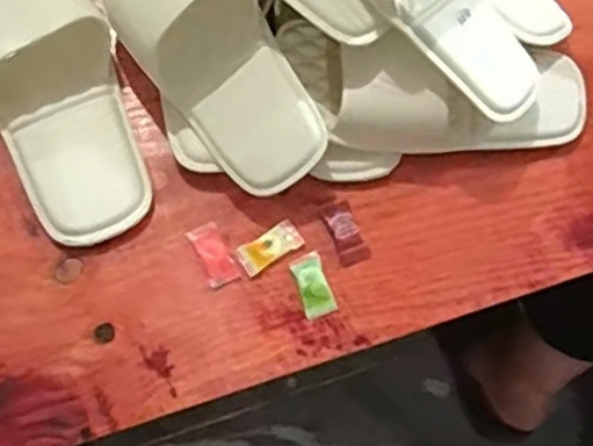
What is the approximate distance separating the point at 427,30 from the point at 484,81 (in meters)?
0.051

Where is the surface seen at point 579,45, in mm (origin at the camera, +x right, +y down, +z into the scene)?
(214, -134, 602)

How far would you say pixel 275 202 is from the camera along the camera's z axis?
561 millimetres

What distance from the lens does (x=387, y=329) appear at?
0.539 meters

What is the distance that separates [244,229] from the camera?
555 mm

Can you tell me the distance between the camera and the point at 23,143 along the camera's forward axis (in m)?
0.545

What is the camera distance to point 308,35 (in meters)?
0.558

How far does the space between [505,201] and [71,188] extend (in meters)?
0.314

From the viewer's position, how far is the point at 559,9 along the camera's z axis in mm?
597

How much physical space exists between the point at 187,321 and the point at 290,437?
0.502 metres

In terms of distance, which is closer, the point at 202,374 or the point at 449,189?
the point at 202,374

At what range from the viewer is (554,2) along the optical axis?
1.962 ft

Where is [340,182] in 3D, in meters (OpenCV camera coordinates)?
(0.031, -0.029, 0.562)

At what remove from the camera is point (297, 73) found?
55.1 centimetres

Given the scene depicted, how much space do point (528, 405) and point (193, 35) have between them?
56.3 cm

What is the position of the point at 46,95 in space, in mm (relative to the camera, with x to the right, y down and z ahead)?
(-183, -93, 552)

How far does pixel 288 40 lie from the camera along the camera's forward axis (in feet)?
1.816

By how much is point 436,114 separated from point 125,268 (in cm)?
24.4

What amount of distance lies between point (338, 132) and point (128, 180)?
0.502 ft

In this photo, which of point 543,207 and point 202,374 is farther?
point 543,207

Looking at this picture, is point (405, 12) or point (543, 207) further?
point (543, 207)
